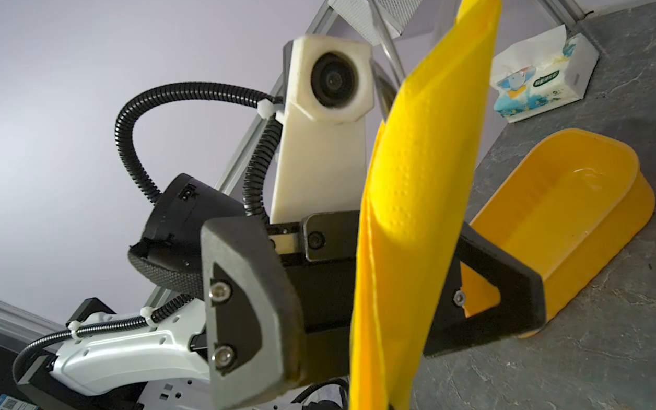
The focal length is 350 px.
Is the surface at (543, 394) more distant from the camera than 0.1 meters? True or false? True.
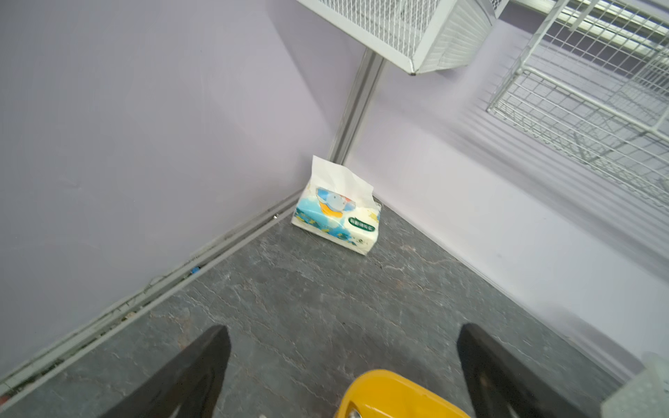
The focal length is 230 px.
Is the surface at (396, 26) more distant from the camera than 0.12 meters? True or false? True.
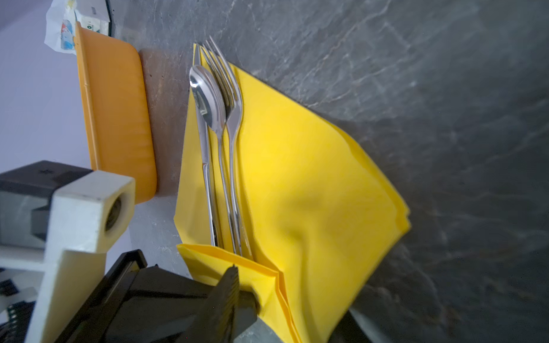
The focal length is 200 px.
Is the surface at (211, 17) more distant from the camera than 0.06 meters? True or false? True.
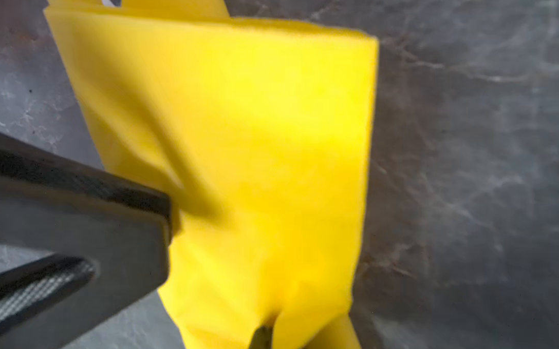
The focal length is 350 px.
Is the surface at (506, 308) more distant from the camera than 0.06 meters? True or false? True.
